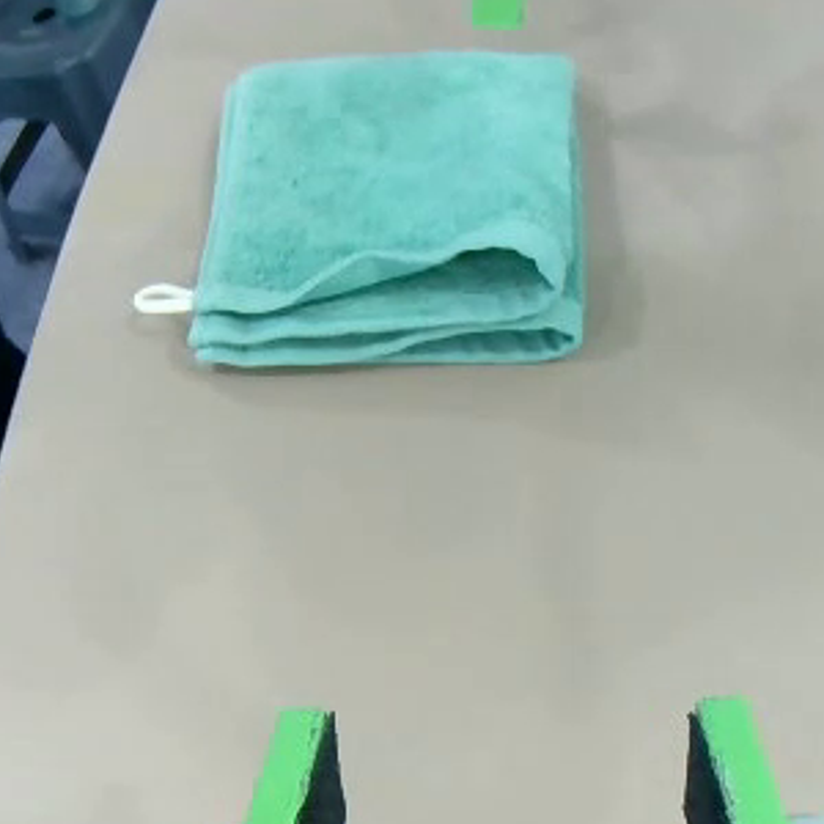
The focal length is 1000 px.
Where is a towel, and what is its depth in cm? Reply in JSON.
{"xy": [394, 201], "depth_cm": 44.4}
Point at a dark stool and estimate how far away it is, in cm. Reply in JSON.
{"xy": [50, 42], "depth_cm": 115.9}
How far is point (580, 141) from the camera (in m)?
0.480
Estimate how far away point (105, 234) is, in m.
0.459
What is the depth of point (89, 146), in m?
1.255
